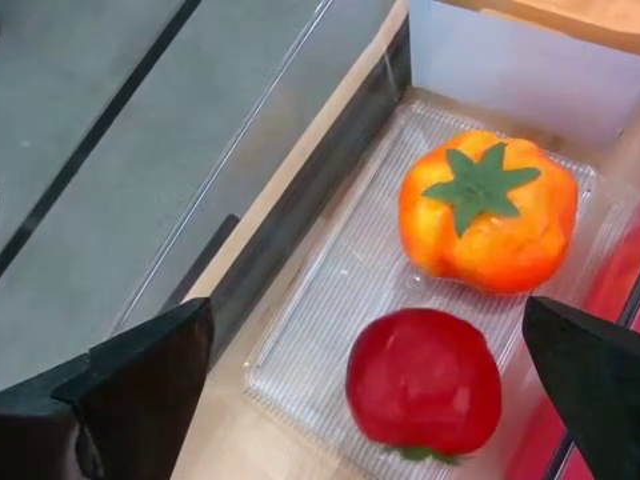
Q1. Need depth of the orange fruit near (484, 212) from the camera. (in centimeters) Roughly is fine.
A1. approximately 18 cm

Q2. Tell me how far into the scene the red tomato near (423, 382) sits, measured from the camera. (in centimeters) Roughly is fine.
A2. approximately 17 cm

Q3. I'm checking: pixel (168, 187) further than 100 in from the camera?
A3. no

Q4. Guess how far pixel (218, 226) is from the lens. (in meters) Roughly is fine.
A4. approximately 0.20 m

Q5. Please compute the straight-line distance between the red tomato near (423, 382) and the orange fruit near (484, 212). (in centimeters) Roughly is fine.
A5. approximately 7 cm

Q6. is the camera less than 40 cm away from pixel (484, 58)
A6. yes

